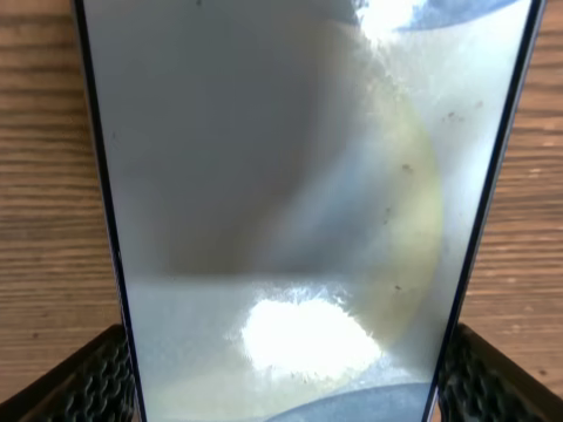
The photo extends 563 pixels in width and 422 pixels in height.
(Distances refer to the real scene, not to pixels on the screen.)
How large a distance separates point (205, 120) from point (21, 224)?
9.4 centimetres

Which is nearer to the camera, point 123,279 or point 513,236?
point 123,279

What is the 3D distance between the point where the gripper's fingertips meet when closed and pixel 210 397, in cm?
2.0

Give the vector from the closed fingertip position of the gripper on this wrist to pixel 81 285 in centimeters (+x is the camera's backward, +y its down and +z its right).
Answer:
(-4.4, -0.6, -7.1)

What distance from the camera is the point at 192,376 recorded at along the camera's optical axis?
93 millimetres

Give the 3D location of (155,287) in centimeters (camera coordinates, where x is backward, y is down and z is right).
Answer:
(-8.4, 1.7, -2.8)

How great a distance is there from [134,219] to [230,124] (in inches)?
1.11

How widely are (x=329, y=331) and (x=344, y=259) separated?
0.02 m

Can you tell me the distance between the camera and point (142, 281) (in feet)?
0.27

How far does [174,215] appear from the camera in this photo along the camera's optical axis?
0.08 m

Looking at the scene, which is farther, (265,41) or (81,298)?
(81,298)

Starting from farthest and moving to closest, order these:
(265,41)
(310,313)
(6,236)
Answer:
(6,236) > (310,313) > (265,41)

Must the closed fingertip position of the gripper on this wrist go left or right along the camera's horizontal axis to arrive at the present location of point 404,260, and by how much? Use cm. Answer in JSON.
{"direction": "right", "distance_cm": 3.0}

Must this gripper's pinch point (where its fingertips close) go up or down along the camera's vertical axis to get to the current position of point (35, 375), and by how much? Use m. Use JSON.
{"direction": "down", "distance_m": 0.038}

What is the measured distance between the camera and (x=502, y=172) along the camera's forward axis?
12.3cm

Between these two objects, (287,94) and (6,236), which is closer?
(287,94)

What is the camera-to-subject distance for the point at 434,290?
0.283 feet

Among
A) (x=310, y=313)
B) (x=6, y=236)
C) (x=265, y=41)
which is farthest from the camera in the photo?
(x=6, y=236)

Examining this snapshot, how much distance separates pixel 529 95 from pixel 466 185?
0.187ft

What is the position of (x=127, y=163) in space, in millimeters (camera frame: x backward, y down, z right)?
(-74, -9, -30)

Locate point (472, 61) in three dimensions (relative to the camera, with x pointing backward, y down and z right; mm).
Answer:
(-68, -27, 34)

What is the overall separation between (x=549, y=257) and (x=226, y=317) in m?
0.12

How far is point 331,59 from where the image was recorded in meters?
0.07

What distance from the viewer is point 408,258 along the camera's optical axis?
83mm

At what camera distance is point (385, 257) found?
0.08 m

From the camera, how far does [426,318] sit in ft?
0.29
